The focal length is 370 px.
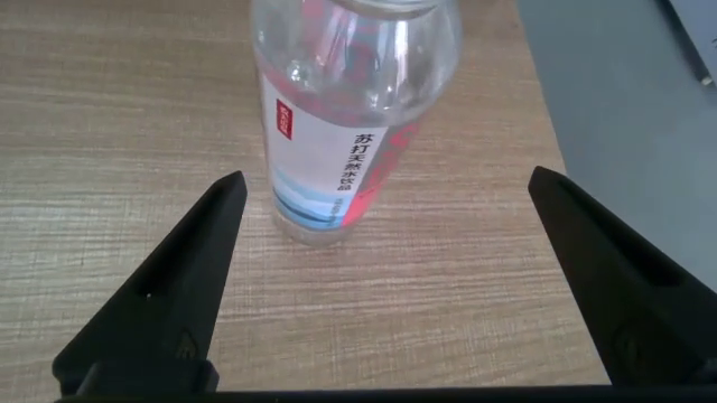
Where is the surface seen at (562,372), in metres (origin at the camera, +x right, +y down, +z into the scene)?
(0.141, 0.119, 0.248)

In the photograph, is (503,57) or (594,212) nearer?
(594,212)

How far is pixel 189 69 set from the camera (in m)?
0.27

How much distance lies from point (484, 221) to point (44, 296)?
28.0cm

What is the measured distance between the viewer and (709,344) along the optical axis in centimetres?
6.5

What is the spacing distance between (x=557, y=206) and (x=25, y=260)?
0.27 m

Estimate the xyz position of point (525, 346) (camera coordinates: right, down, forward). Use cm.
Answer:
(11.6, 10.1, 24.9)

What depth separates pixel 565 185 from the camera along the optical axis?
10.9 cm

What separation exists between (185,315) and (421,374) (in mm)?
187

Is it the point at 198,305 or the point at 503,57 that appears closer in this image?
the point at 198,305

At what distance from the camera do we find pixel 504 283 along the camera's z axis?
0.853 feet

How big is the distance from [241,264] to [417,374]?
12.9 cm

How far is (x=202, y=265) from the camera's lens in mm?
88

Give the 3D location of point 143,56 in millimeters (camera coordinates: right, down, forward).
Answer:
(-153, -103, 260)

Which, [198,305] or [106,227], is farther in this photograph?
[106,227]

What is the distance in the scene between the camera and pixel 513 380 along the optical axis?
0.785 feet

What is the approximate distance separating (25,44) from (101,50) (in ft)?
0.14

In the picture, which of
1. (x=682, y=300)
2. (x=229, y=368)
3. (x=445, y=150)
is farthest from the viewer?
(x=445, y=150)

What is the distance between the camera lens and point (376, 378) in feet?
0.72

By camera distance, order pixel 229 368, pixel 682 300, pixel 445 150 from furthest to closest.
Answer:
pixel 445 150, pixel 229 368, pixel 682 300

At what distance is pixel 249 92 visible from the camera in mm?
268

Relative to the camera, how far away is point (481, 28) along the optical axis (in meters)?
0.34

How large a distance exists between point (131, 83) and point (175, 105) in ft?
0.11
